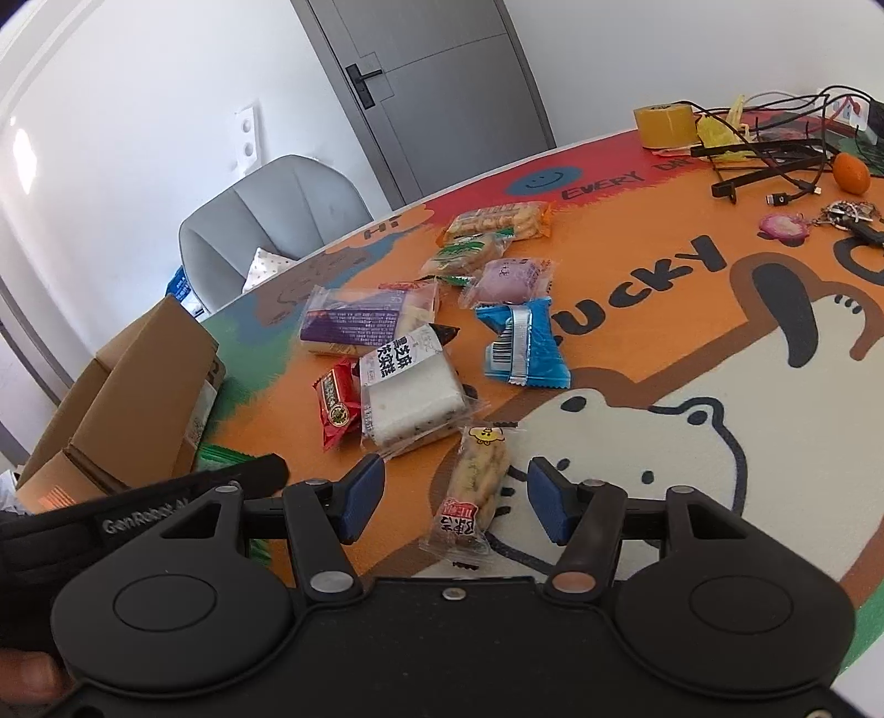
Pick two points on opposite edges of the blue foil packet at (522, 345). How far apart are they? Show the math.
True size ≈ 4.1 cm
Edges: (516, 304), (529, 386)
Size in pixels = √((529 − 516)² + (386 − 304)²) = 83 px
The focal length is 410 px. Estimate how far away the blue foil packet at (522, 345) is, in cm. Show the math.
Distance = focal length × true size ÷ size in pixels = 410 × 4.1 ÷ 83 = 20.3 cm
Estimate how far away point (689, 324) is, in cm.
19.6
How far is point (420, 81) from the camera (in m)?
1.50
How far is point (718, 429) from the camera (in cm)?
14.7
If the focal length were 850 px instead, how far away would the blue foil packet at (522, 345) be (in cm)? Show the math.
Distance = focal length × true size ÷ size in pixels = 850 × 4.1 ÷ 83 = 42.0 cm
